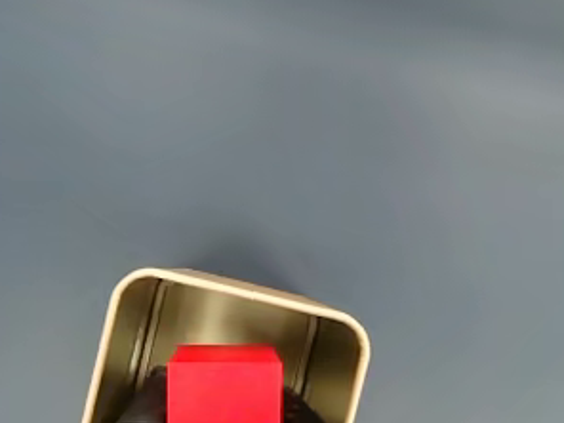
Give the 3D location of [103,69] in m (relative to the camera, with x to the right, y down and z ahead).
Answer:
(-0.081, -0.062, 0.217)

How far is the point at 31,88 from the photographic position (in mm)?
212

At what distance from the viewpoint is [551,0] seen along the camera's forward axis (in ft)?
0.769

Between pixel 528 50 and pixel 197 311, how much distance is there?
0.188 meters

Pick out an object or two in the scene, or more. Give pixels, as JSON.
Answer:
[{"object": "container", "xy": [141, 326]}, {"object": "red cube", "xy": [223, 408]}]

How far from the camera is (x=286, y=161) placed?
0.224m

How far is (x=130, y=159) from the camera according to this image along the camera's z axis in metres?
0.215

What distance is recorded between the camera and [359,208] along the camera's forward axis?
8.92 inches

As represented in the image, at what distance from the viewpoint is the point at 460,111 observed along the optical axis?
0.765 ft

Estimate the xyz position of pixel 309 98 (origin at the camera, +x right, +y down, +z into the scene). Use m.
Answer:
(0.012, -0.050, 0.229)

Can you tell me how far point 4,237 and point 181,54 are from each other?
4.54 inches

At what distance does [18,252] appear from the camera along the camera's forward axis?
8.00 inches

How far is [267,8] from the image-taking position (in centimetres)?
22.8

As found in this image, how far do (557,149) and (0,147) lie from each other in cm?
25.2

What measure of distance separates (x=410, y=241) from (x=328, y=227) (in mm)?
39
